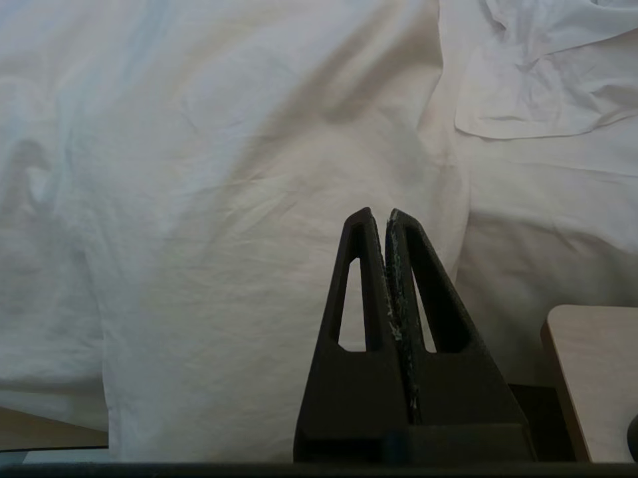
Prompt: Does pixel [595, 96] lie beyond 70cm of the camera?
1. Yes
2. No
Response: 2. No

